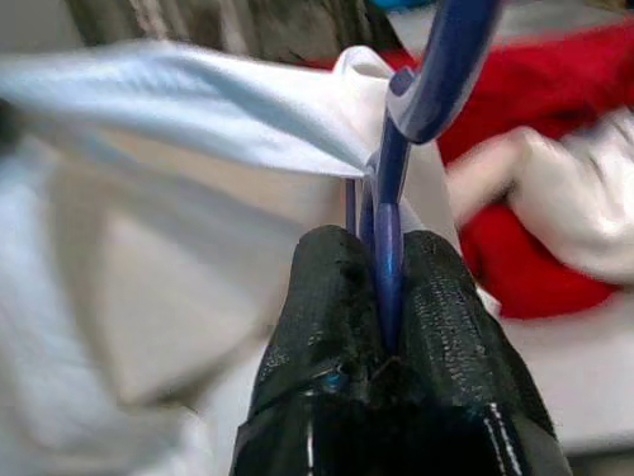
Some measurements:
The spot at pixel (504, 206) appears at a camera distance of 12.1 in.
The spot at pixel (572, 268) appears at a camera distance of 11.0 in.
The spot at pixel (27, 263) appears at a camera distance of 7.1 in.
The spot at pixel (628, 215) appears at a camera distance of 10.4 in.
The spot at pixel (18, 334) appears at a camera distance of 7.5 in.
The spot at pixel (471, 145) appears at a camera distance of 12.4 in.
